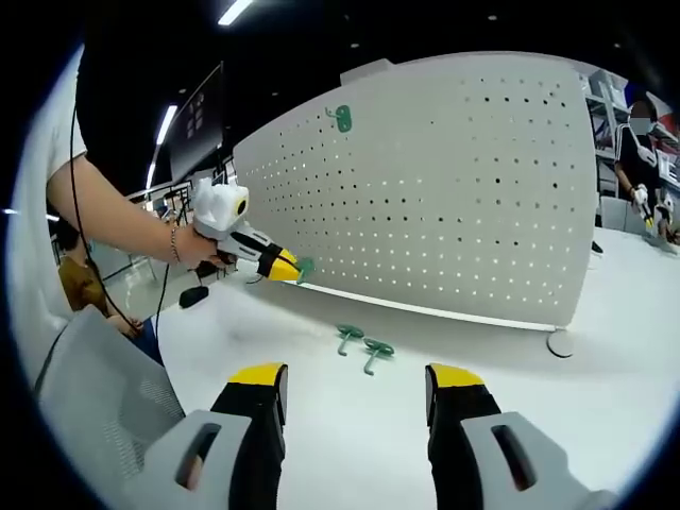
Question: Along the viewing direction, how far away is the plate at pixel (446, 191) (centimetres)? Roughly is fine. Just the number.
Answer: 26

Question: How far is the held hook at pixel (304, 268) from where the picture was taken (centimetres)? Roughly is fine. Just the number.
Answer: 33

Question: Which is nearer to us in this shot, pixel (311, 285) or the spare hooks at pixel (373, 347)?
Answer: spare hooks at pixel (373, 347)

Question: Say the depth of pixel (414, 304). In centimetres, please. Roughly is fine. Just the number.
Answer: 35

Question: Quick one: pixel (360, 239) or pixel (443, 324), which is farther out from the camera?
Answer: pixel (360, 239)

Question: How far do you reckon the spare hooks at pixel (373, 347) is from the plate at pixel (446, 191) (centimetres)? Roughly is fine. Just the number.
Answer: 22

